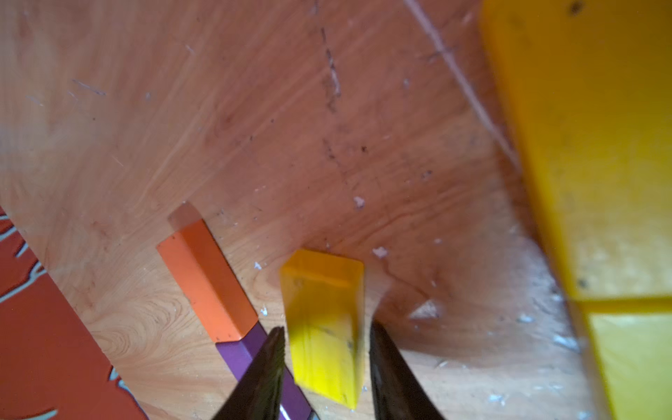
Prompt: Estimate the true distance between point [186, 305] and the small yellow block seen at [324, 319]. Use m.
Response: I'd say 0.142 m.

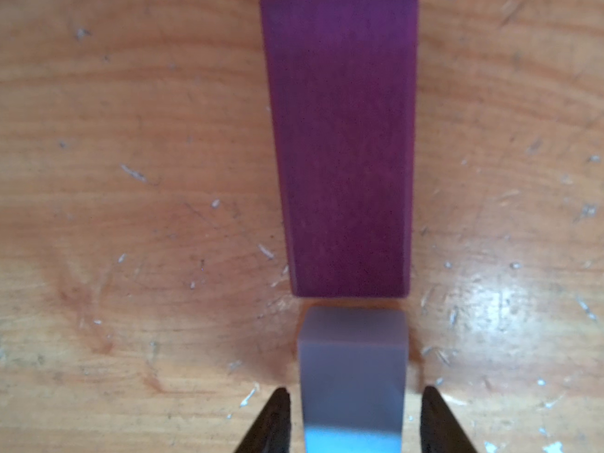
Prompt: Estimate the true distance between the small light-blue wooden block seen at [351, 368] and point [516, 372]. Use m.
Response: I'd say 0.053 m.

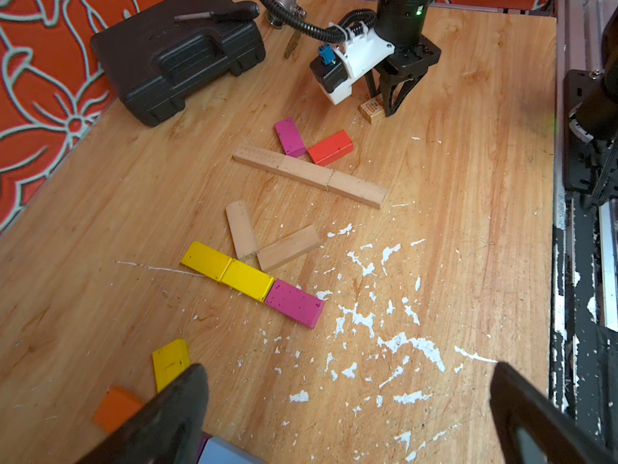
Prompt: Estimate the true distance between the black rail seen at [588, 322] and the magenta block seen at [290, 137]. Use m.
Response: I'd say 0.410 m.

